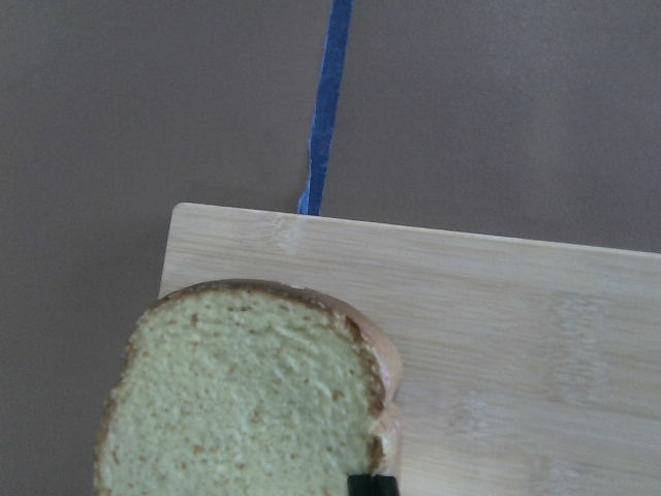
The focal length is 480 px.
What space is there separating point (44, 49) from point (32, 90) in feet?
0.074

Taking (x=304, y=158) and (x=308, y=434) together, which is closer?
(x=308, y=434)

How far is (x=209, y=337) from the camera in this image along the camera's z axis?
14.9 centimetres

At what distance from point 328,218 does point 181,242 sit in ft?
0.211

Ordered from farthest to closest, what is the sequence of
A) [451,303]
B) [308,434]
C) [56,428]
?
[56,428], [451,303], [308,434]

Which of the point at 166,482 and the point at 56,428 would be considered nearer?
the point at 166,482

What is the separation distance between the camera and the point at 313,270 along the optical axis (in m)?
0.189

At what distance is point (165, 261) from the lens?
0.203 meters

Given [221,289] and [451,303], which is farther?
[451,303]

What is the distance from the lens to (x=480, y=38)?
0.201 meters

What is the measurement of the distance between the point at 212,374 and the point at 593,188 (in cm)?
15.7

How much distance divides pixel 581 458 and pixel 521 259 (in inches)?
2.78

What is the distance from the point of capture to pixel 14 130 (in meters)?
0.246

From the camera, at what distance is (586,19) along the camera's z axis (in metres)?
0.192

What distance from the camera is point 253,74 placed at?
221 millimetres

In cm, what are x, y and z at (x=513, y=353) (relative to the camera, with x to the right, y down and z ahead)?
(6.5, 3.8, 17.1)

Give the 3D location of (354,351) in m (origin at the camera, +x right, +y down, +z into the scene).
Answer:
(0.007, 0.031, 0.140)

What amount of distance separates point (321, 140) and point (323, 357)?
0.106 metres

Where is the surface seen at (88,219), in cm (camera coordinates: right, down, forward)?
(-11.8, -1.3, 23.2)

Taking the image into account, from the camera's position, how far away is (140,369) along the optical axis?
15.2cm

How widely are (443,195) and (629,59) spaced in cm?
8.9

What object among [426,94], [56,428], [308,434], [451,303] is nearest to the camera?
[308,434]

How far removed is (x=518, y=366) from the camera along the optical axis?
0.170m
